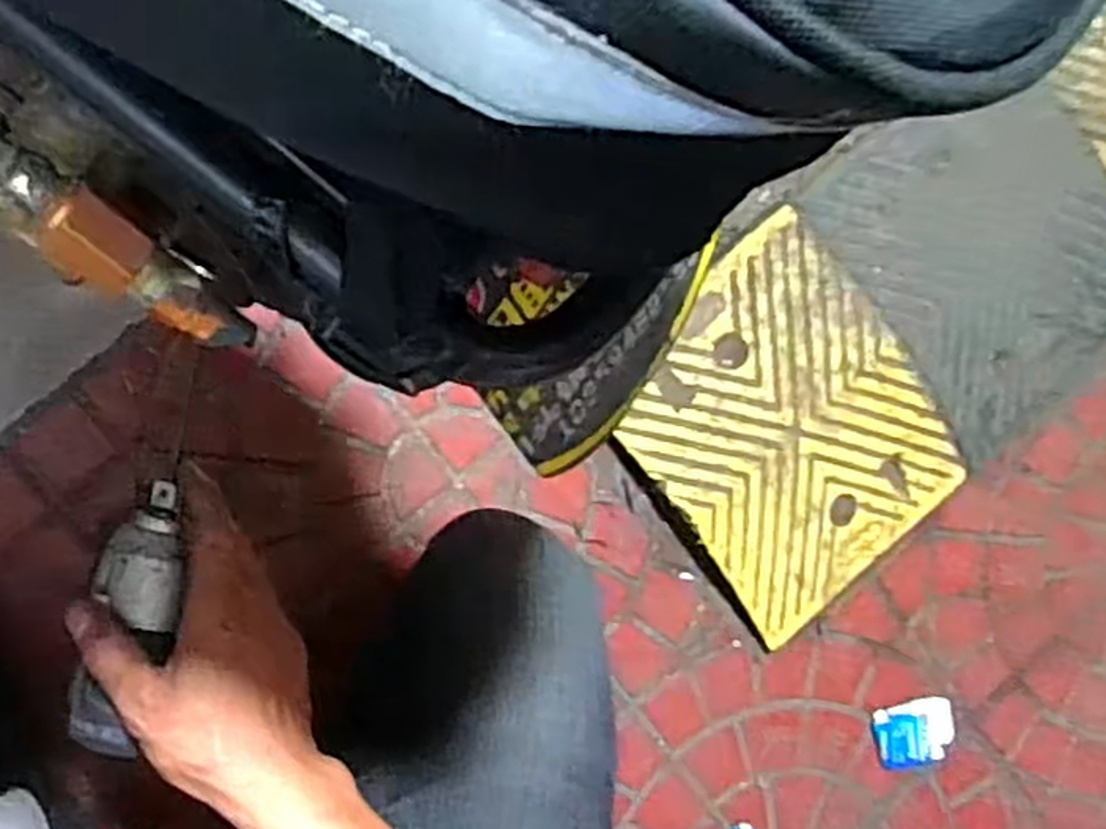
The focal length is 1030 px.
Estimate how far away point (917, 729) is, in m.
0.956
